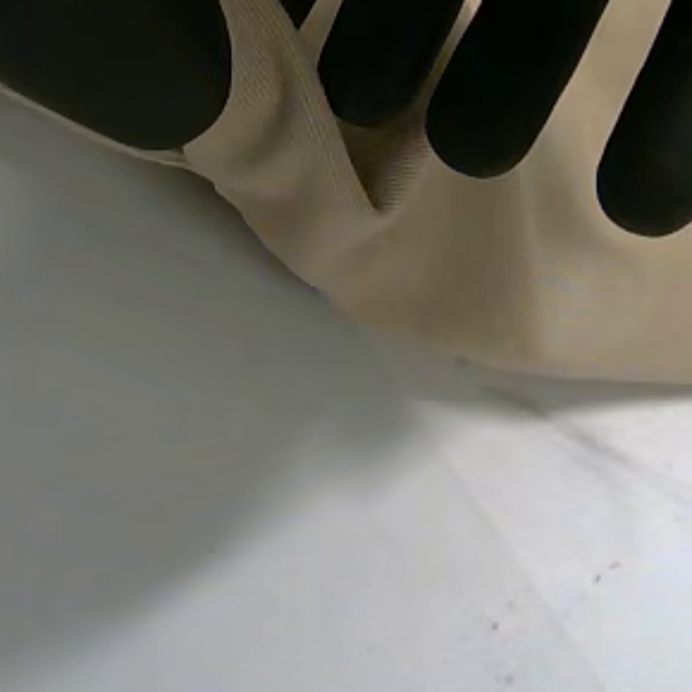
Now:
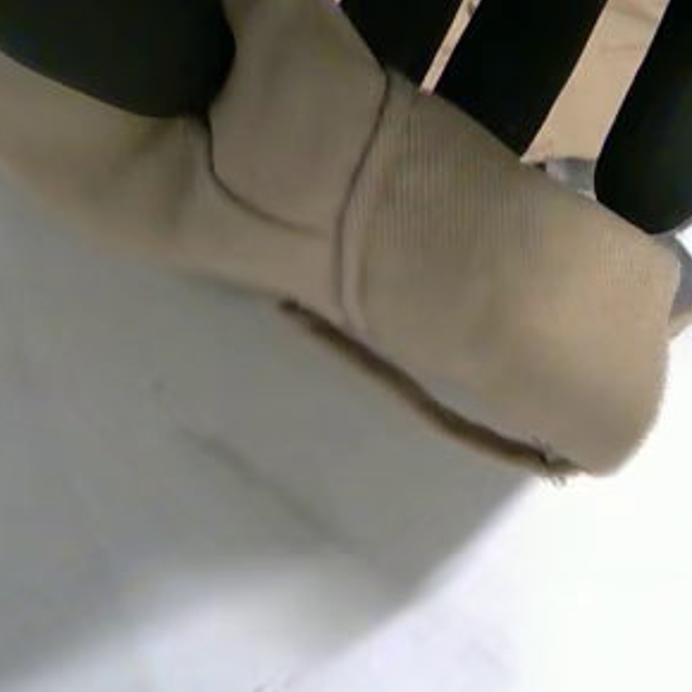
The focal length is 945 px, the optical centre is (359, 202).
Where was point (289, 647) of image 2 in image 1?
[605, 540]
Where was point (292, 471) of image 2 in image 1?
[562, 402]
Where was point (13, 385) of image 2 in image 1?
[371, 373]
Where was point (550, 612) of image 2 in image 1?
out of view
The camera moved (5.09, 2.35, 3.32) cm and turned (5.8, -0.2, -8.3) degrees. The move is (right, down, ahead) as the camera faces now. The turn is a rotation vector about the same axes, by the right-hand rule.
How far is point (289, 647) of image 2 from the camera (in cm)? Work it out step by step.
In image 1: (605, 540)
Lens distortion: small
Corrected for the turn = (605, 540) rotated by (-5.8, 0.2, 8.3) degrees = (559, 687)
Parallax in x = 559 - 289 = 270 px
Pixels from centre = 559 - 359 = 200 px
Depth = (focal length * move right - pixels from centre * move ahead) / parallax = (945 * 5.09 - 200 * 3.32) / 270 = (4810.05 - 664) / 270 = 4146.05 / 270 = 15.4 cm
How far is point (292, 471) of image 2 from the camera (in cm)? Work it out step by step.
In image 1: (562, 402)
Lens distortion: small
Corrected for the turn = (562, 402) rotated by (-5.8, 0.2, 8.3) degrees = (532, 533)
Parallax in x = 532 - 292 = 240 px
Pixels from centre = 532 - 359 = 173 px
Depth = (focal length * move right - pixels from centre * move ahead) / parallax = (945 * 5.09 - 173 * 3.32) / 240 = (4810.05 - 574.36) / 240 = 4235.69 / 240 = 17.6 cm
